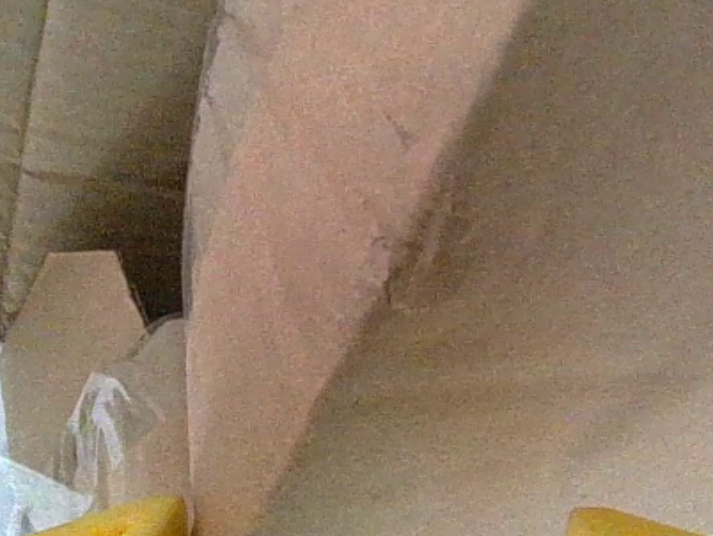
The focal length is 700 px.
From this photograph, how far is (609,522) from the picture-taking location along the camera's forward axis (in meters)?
0.083

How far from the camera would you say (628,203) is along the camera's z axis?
0.209 feet

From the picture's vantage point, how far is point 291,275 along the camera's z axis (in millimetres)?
68

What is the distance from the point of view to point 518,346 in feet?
0.234

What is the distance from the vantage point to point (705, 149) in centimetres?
6.3

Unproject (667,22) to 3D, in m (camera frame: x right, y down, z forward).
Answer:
(0.023, -0.018, 0.051)

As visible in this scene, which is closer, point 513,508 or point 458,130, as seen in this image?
point 458,130

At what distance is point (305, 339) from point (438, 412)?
0.017 metres

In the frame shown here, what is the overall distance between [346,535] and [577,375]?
3.3 cm

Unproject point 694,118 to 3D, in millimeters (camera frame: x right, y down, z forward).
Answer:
(29, -13, 60)

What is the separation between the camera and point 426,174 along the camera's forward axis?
53mm

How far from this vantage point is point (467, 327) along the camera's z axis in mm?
65

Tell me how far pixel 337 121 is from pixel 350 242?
1.2 centimetres

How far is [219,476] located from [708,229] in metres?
0.060

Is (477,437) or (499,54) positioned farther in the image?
(477,437)

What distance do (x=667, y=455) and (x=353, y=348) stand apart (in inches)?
3.12

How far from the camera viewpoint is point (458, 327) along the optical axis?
2.54 inches

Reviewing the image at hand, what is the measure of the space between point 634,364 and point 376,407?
0.038 m

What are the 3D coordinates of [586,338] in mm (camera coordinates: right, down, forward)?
(26, 8, 77)

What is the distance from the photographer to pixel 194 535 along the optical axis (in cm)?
8.6

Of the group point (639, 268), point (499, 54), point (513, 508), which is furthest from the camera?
point (513, 508)

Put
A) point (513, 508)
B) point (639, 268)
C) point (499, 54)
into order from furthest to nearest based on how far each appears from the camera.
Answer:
point (513, 508) > point (639, 268) > point (499, 54)

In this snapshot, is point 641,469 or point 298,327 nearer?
point 298,327
